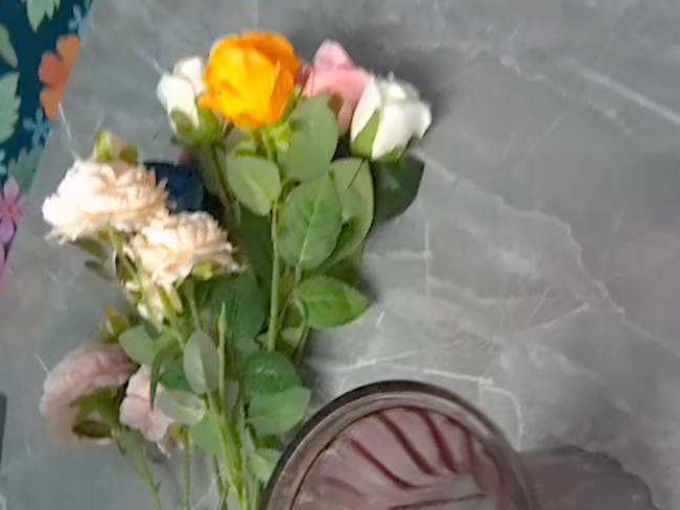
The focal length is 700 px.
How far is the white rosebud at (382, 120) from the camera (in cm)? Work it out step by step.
Real size ~ 5.6 cm
Opposite edges: (352, 144), (418, 93)
Size in pixels = sqrt((418 - 352)**2 + (144 - 93)**2) = 83 px
Distance = focal length * real size / size in pixels = 700 * 5.6 / 83 = 47.2 cm
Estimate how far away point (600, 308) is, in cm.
41.5
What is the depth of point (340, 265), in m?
0.499
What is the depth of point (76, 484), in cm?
56.5
